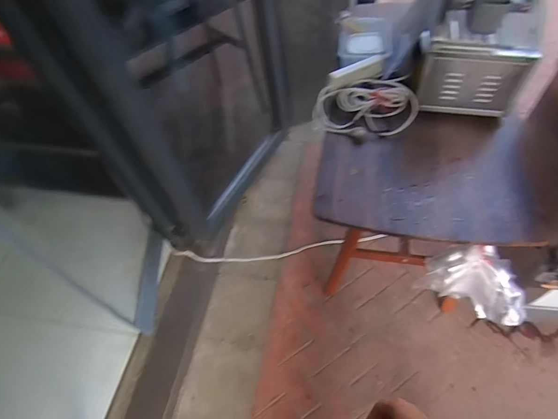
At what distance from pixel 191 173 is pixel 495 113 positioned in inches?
56.77

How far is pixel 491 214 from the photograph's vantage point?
865 millimetres

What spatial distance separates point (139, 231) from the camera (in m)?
1.488

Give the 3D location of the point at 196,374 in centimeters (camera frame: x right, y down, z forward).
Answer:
(-33.2, 66.5, 141.7)

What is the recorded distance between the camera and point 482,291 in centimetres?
102.0

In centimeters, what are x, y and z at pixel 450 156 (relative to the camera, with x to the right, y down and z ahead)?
(49.1, -14.9, 96.5)

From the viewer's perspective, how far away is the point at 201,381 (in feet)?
4.626

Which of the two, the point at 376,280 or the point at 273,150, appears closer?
the point at 376,280

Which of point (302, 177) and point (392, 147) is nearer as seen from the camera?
point (392, 147)

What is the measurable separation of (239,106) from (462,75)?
1.204 meters

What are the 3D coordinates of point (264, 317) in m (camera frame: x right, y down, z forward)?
(-0.059, 0.476, 1.530)

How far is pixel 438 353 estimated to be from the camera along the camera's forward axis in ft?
4.526

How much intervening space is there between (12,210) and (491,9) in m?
2.178

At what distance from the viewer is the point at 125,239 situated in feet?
4.653

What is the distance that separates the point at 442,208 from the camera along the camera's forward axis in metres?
0.880

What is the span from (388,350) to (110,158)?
1.276 meters

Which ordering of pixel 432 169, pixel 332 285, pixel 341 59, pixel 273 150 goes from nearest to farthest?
pixel 432 169 < pixel 341 59 < pixel 332 285 < pixel 273 150

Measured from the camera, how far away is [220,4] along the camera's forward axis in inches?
57.51

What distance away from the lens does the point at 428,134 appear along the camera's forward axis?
101.6 cm

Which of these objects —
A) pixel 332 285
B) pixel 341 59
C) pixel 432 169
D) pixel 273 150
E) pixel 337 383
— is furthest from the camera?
pixel 273 150

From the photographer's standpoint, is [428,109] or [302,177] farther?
[302,177]

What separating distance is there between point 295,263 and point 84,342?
893 millimetres

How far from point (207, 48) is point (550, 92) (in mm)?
1640
